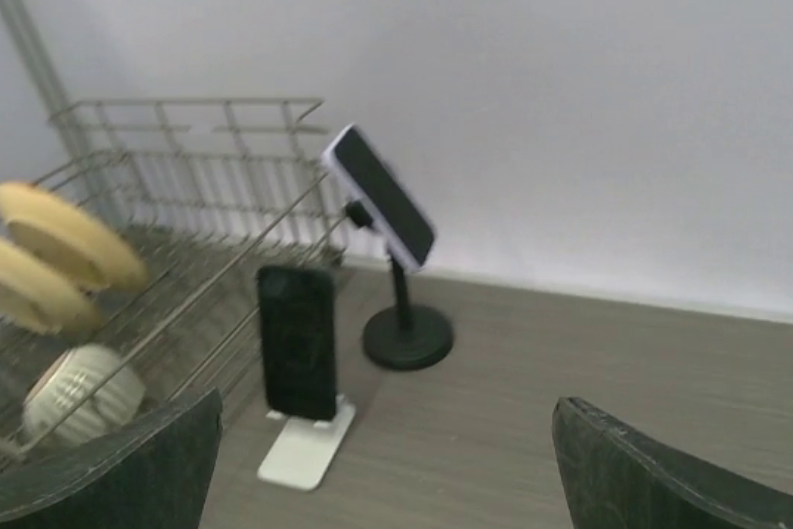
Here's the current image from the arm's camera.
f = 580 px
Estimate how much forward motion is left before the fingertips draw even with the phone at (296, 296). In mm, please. The phone at (296, 296) is 271 millimeters ahead.
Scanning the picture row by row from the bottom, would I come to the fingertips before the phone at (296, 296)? Yes.
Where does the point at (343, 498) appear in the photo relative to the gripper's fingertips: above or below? In the photo, the point at (343, 498) is below the gripper's fingertips.
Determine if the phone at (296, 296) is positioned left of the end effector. Yes
